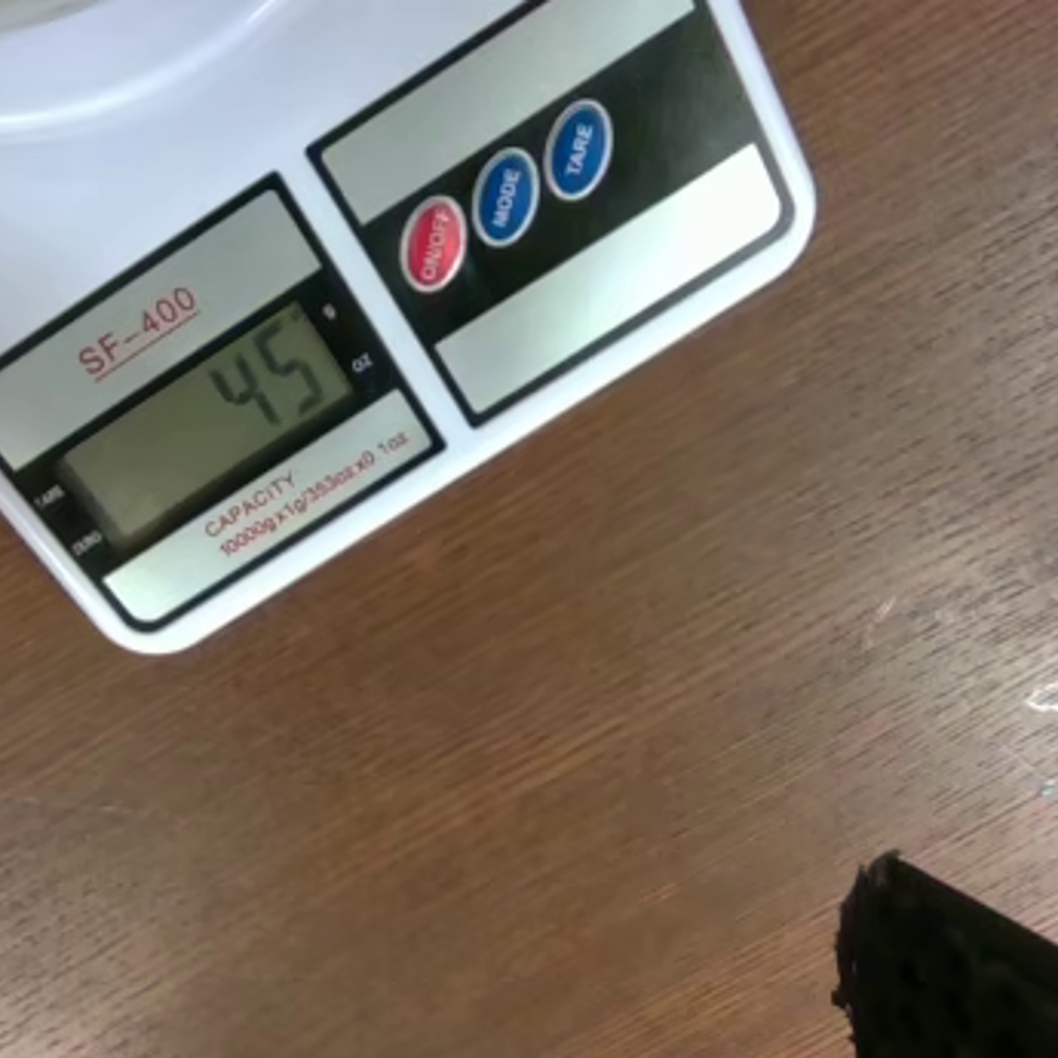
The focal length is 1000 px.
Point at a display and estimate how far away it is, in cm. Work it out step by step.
Location: (259, 387)
Opposite edges: (86, 501), (325, 346)
Apparent size = sqrt((325 - 86)**2 + (501 - 346)**2) = 285 px
True size ~ 5.1 cm
Depth = focal length * true size / apparent size = 1000 * 5.1 / 285 = 17.9 cm
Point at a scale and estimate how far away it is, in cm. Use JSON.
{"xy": [240, 246], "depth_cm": 16.7}
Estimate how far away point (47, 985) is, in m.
0.224
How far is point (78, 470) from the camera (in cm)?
17.7
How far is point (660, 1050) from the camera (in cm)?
23.7
